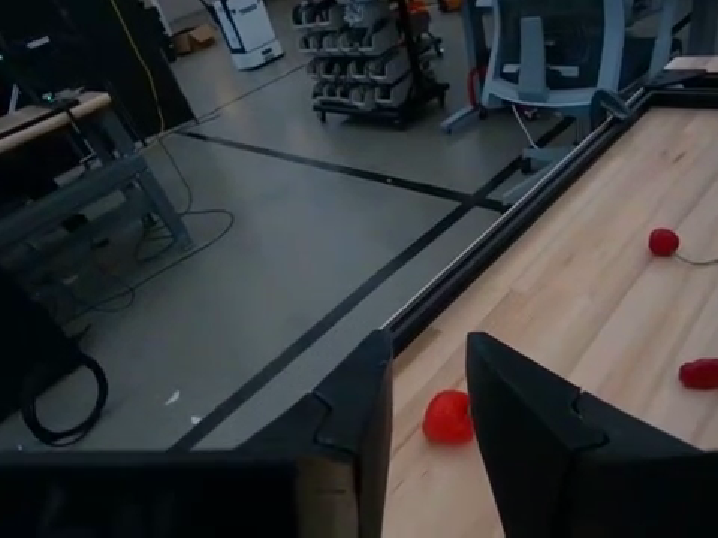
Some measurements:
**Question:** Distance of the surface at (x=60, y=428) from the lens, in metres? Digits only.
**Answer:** 1.81

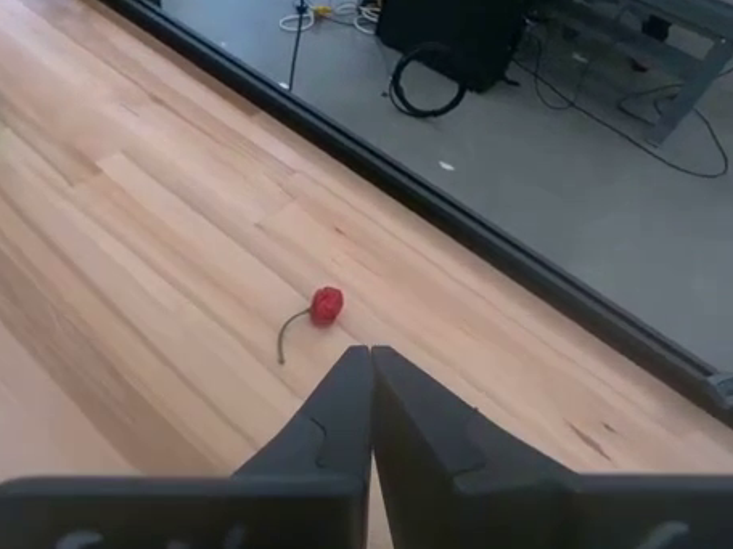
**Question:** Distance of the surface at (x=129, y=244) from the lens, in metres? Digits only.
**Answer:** 0.34

